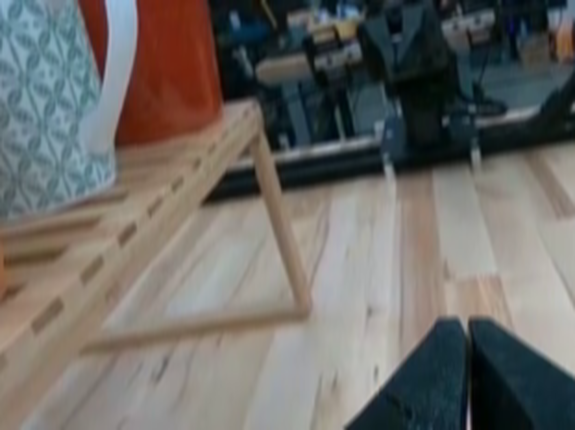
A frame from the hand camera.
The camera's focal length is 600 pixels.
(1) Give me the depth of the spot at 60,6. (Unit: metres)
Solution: Looking through the camera, the spot at 60,6 is about 0.268 m away.
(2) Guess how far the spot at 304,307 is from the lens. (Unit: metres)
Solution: Looking through the camera, the spot at 304,307 is about 0.503 m away.
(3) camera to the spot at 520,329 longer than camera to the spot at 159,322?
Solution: nope
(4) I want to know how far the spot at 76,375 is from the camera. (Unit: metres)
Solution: In this image, the depth of the spot at 76,375 is roughly 0.514 m.
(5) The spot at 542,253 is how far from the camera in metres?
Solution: Seen from the camera, the spot at 542,253 lies at a depth of 0.498 m.
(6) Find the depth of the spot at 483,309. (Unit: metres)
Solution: From the lens, the spot at 483,309 is about 0.443 m away.
